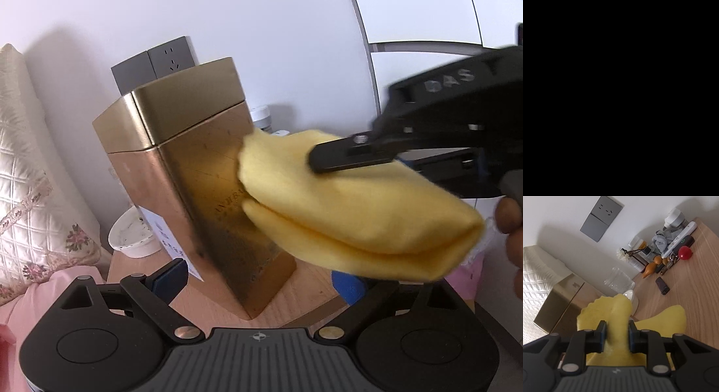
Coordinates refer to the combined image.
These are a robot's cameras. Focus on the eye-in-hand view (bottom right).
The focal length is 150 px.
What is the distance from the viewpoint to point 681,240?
37.5cm

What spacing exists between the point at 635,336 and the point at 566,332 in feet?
0.529

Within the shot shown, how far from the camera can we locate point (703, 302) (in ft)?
0.687

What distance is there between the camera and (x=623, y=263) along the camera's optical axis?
2.005 feet

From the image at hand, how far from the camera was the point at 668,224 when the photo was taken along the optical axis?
430mm

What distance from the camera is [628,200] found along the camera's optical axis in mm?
452

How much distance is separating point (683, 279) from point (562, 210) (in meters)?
0.520

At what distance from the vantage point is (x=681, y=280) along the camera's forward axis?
0.989ft

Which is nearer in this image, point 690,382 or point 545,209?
point 690,382

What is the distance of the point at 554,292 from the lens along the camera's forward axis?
222mm

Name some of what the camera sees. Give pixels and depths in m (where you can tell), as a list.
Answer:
- grey wall socket [601,219]: 0.512 m
- tin [559,307]: 0.222 m
- folded yellow cloth [619,319]: 0.121 m
- quilted headboard [534,286]: 0.609 m
- red ball [684,253]: 0.316 m
- clear glass jar [619,280]

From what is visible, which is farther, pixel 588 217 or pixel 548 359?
pixel 588 217

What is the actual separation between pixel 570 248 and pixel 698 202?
1.768ft

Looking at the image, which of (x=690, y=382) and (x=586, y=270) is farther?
(x=586, y=270)

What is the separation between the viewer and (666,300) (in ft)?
1.002

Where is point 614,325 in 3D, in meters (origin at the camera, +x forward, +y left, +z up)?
(0.116, 0.005, -0.025)

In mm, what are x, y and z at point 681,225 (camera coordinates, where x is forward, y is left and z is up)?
(414, -190, 211)

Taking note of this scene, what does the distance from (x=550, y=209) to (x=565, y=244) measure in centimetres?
17.3
